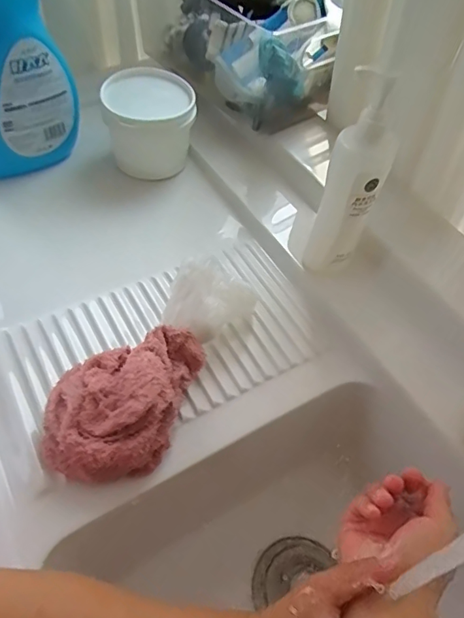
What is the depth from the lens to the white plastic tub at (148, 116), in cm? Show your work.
Edge pixels: (149, 66), (149, 180)
Physical span parallel to the image plane: about 15.9 cm
Span in pixels = 180 - 66 = 114 px
Focal length: about 470 px
Depth = focal length * physical span / span in pixels = 470 * 15.9 / 114 = 65.6 cm
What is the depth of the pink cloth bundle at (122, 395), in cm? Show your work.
Edge pixels: (42, 462), (195, 337)
Physical span parallel to the image plane: about 17.8 cm
Span in pixels = sqrt((195 - 42)^2 + (462 - 337)^2) = 198 px
Depth = focal length * physical span / span in pixels = 470 * 17.8 / 198 = 42.3 cm
